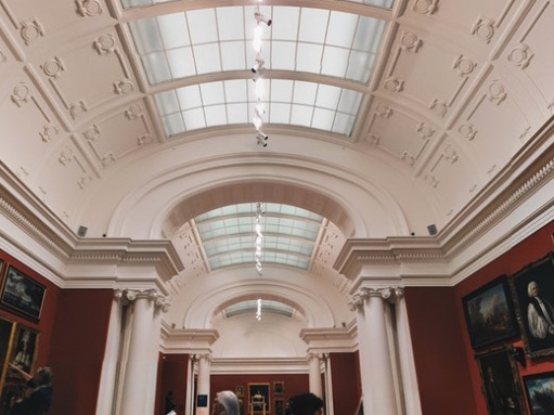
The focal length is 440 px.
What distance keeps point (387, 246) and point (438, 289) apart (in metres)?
1.66

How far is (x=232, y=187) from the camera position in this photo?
1304cm

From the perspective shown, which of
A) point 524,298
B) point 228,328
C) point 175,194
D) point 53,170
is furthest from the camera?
point 228,328

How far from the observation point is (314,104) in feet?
41.9

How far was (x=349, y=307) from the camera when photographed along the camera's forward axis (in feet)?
67.0

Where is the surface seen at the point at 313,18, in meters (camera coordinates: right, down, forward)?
(0.72, -3.83, 10.26)

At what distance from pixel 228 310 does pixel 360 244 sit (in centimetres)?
1710

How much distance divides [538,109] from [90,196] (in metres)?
10.2

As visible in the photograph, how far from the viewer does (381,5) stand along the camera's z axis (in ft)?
30.7

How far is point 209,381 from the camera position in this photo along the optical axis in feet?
71.4

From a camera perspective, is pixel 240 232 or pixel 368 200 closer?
pixel 368 200

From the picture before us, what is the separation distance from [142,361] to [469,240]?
8.35 m

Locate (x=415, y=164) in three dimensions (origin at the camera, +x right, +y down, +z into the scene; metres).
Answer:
(3.58, -0.92, 12.02)

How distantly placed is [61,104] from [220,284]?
44.9ft

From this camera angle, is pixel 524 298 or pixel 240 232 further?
pixel 240 232

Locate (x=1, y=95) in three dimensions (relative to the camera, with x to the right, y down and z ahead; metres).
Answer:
(-4.95, -1.84, 8.04)

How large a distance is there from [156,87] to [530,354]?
9.62 metres

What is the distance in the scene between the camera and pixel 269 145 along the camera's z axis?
13.3 meters

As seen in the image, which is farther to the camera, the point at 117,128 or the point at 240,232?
the point at 240,232

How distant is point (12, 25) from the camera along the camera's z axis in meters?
7.64

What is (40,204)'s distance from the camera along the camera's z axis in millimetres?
9166

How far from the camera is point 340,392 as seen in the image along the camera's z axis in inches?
726

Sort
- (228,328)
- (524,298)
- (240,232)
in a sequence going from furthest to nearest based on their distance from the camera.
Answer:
(228,328) > (240,232) > (524,298)
